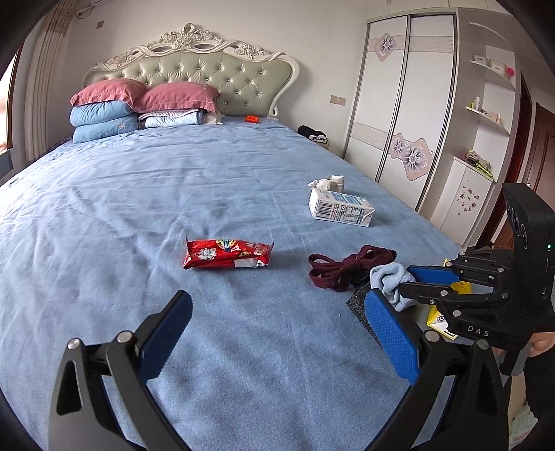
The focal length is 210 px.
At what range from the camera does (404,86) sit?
1307mm

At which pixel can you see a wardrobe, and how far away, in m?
(399,121), 1.495 m

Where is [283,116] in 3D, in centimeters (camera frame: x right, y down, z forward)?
(4.4, -116.6, 192.6)

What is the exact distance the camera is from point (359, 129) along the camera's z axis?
78.78 inches

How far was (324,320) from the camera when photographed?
19.6 centimetres

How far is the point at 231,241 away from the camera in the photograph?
0.242 m

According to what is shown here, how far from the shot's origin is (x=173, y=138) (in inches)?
33.08

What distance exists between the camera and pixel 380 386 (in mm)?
135

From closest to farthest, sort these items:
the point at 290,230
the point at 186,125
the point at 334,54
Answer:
the point at 290,230 < the point at 186,125 < the point at 334,54

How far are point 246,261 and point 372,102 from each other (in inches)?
88.69

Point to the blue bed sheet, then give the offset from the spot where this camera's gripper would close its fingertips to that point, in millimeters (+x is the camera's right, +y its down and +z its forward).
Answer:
(139, 208), offset (-249, -78, 191)

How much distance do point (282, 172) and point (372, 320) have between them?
50.4 cm

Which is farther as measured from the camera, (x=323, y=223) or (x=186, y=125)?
(x=186, y=125)

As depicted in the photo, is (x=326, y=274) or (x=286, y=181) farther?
(x=286, y=181)

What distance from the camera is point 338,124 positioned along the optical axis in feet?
6.961

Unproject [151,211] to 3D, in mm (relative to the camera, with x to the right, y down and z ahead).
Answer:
(-218, -36, 319)

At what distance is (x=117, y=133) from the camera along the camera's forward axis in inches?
40.50

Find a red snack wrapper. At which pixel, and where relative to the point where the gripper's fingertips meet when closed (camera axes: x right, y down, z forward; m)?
(227, 254), offset (-0.056, -0.011, 0.098)

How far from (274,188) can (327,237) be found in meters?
0.190

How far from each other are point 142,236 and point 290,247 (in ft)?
0.697
